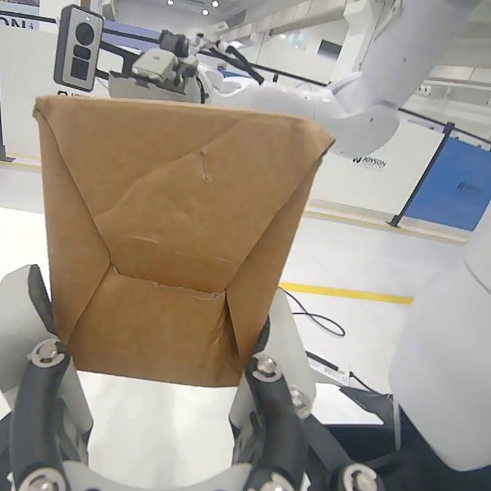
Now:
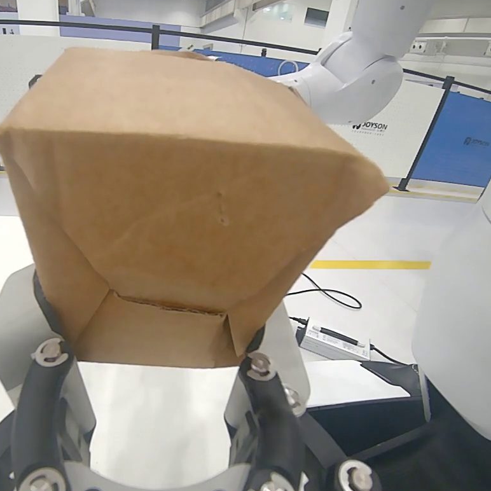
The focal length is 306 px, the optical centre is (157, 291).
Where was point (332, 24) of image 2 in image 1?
[343, 58]
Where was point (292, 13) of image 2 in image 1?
[306, 42]
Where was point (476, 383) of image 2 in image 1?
[445, 416]
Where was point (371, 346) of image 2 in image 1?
[351, 374]
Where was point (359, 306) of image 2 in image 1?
[342, 333]
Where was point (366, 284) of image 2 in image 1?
[351, 313]
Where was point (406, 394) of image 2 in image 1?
[379, 421]
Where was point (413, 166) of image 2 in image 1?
[407, 204]
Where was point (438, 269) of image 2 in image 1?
[419, 307]
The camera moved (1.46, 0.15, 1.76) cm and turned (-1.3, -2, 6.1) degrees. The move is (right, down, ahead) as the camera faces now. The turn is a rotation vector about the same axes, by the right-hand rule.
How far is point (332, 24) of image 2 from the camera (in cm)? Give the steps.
In image 1: (343, 58)
Lens distortion: too large to triangulate
Depth by eye ~ 432.7 cm
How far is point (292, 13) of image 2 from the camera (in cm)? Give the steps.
In image 1: (306, 42)
Lens distortion: too large to triangulate
Depth by eye ~ 453.1 cm
